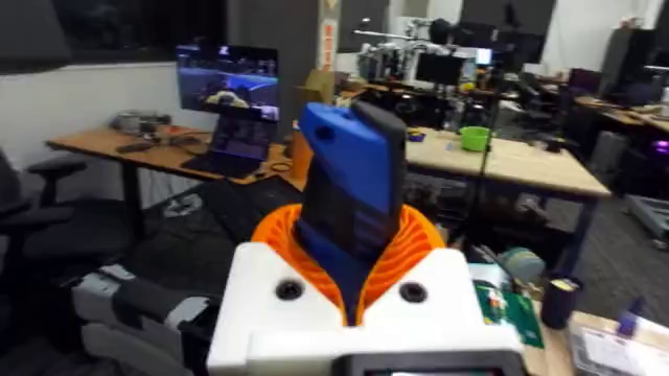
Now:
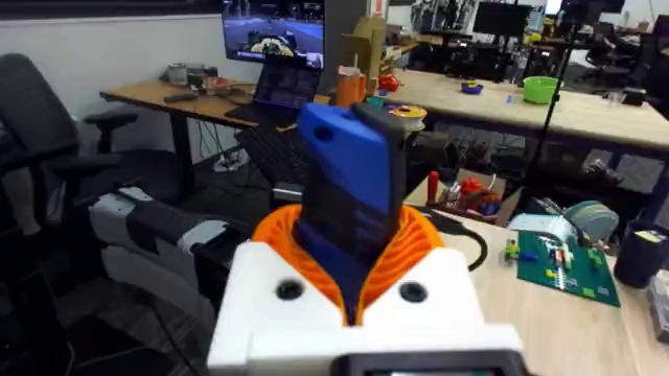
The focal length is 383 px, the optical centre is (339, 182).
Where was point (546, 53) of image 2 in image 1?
[478, 106]
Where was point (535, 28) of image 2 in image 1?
[469, 77]
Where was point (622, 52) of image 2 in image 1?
[544, 99]
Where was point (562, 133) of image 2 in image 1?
[496, 178]
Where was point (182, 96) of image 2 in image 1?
[135, 146]
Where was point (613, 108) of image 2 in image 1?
[537, 155]
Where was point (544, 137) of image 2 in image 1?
[480, 183]
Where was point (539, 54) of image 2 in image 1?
[473, 106]
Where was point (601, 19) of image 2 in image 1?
[524, 69]
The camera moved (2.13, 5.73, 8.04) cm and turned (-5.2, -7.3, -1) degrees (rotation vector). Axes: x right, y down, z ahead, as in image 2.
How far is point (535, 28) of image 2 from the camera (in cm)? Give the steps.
Same point in image 1: (469, 77)
Lens distortion: small
Corrected for the turn = (469, 77) rotated by (5.2, 7.3, 1) degrees = (534, 34)
Disparity in y = 34 - 28 = 6 px, too small to triangulate
Depth by eye ≈ 508.3 cm
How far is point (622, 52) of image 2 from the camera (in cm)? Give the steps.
Same point in image 1: (544, 99)
Lens distortion: small
Corrected for the turn = (544, 99) rotated by (5.2, 7.3, 1) degrees = (620, 58)
Disparity in y = 58 - 52 = 6 px, too small to triangulate
Depth by eye ≈ 538.9 cm
